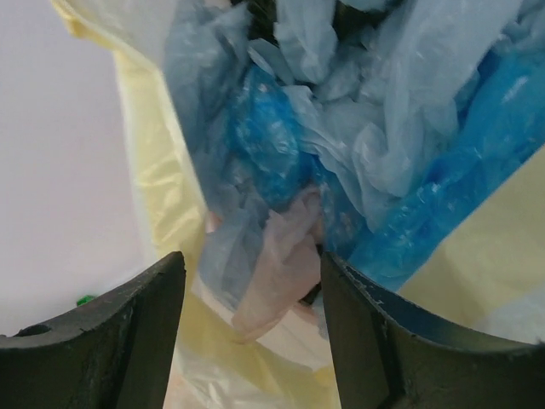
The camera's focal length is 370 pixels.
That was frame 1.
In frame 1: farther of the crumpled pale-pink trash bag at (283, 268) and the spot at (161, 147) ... crumpled pale-pink trash bag at (283, 268)
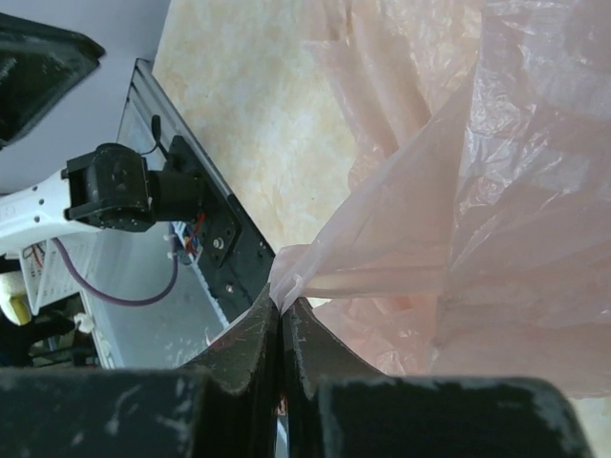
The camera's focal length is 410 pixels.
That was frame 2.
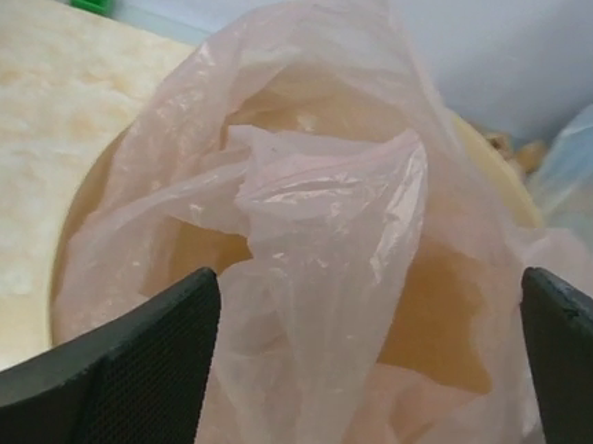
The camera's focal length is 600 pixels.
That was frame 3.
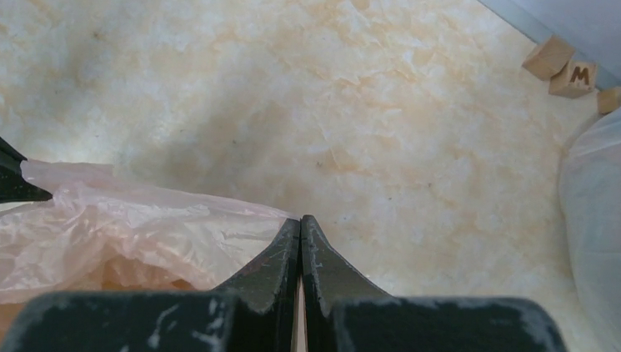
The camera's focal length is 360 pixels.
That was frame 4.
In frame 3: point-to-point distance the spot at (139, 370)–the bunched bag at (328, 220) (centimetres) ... 7.0
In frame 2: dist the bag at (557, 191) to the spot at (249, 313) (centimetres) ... 20.4
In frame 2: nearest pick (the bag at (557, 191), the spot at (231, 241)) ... bag at (557, 191)
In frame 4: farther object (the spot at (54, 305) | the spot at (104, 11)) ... spot at (104, 11)
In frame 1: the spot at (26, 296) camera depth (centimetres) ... 62.9
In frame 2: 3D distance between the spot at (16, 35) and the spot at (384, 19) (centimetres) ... 24.5
